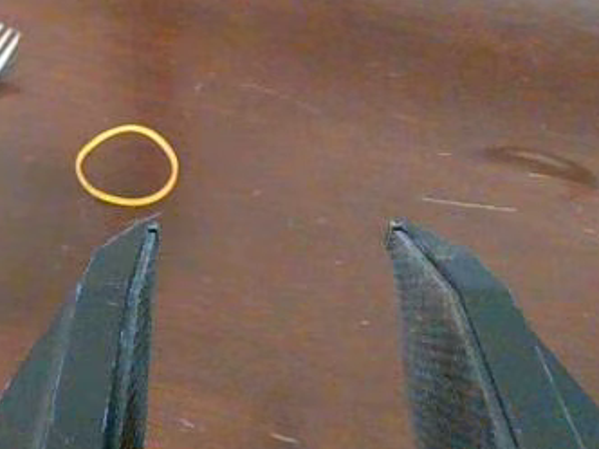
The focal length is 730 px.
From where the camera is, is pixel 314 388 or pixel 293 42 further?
pixel 293 42

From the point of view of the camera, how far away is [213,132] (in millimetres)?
271

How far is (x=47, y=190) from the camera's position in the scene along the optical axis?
0.238 metres

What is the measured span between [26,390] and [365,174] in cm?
20.4

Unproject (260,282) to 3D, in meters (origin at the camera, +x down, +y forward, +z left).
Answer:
(0.017, 0.224, 0.012)

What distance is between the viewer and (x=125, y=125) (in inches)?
10.54

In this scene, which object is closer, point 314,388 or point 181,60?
point 314,388

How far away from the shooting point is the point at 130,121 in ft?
0.885

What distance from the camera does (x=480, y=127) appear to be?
0.298 meters

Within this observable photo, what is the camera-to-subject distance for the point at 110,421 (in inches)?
2.81

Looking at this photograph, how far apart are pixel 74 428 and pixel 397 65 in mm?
280

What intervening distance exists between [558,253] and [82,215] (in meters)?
0.156

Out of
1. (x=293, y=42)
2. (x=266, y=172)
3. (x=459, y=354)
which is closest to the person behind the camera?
(x=459, y=354)

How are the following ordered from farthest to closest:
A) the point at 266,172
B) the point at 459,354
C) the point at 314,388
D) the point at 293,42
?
the point at 293,42
the point at 266,172
the point at 314,388
the point at 459,354

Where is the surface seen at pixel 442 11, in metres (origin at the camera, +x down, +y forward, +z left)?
(-0.106, 0.367, -0.071)

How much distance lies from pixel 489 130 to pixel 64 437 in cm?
25.4

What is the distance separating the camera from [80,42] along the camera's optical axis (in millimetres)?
303

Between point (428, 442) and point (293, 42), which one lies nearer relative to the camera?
point (428, 442)

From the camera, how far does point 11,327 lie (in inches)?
7.93

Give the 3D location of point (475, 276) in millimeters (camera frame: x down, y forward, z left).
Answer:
(6, 92, -21)

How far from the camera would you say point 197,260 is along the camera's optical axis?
0.227 m

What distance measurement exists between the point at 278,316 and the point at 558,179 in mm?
126
